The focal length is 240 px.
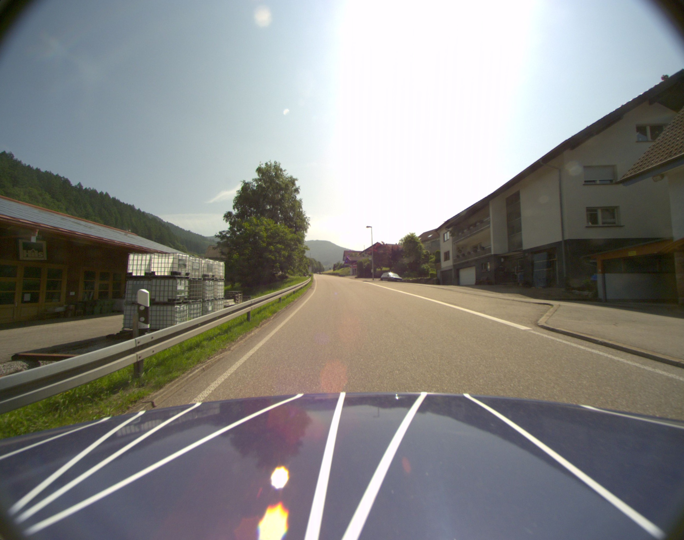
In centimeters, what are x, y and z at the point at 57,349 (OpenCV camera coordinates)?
(-1078, 291, 907)

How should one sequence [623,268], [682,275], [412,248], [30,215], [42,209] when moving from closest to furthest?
1. [682,275]
2. [623,268]
3. [30,215]
4. [42,209]
5. [412,248]

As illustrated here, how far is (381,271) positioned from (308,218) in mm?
19403

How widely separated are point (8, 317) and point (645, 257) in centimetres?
3221

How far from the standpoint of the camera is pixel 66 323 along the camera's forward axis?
14.6 meters

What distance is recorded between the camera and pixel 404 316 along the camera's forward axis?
8608mm

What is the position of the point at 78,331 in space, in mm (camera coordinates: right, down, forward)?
(-13555, 3028, 12295)

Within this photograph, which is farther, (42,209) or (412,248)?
(412,248)

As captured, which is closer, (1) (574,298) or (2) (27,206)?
(1) (574,298)

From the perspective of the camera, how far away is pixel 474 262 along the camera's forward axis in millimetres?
25615

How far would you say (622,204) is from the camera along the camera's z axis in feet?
49.6

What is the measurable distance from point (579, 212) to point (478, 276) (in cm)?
1036

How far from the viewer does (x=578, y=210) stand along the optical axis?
50.3 ft

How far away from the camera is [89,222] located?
950 inches

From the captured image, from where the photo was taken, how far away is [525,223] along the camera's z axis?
19.4 meters

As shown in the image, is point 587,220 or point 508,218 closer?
point 587,220

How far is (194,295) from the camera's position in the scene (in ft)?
41.4

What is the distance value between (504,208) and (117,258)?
1362 inches

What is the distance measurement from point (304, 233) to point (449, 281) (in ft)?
73.8

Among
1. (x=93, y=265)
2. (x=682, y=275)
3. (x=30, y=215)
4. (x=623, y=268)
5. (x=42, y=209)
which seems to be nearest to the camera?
(x=682, y=275)

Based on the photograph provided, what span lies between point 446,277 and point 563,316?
28422mm

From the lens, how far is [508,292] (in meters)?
16.4

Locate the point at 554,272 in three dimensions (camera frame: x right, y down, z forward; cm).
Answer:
(1481, -2, 1684)
